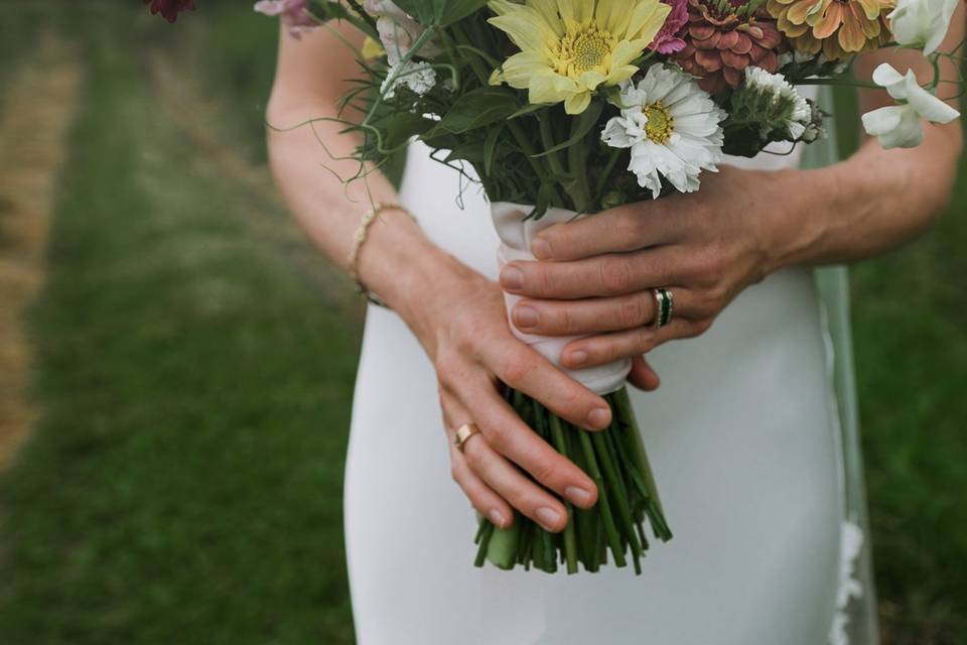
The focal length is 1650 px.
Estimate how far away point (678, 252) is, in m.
0.893
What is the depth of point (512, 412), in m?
0.910
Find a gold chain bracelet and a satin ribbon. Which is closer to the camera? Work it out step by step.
Gold chain bracelet: at (362, 241), depth ≈ 104.0 cm
Satin ribbon: at (521, 250), depth ≈ 90.1 cm
Compare the depths: 90.1 < 104.0
Closer to the camera: satin ribbon
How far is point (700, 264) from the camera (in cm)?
89.9
